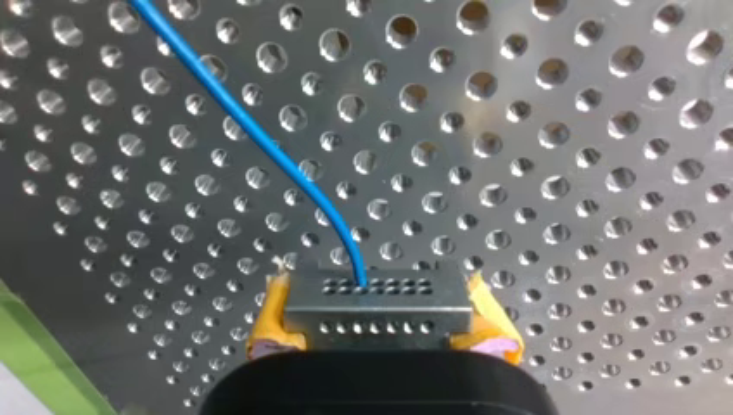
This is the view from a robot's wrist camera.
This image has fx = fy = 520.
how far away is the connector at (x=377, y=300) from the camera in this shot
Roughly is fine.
It's roughly 5 in from the lens.
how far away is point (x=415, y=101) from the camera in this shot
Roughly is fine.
It's roughly 6 in from the lens.
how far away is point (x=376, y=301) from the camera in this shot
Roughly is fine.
It's roughly 5 in from the lens.
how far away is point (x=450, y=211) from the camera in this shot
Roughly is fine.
It's roughly 7 in from the lens.
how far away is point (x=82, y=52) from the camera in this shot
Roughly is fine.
It's roughly 6 in from the lens.
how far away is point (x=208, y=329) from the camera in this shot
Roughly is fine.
It's roughly 9 in from the lens.
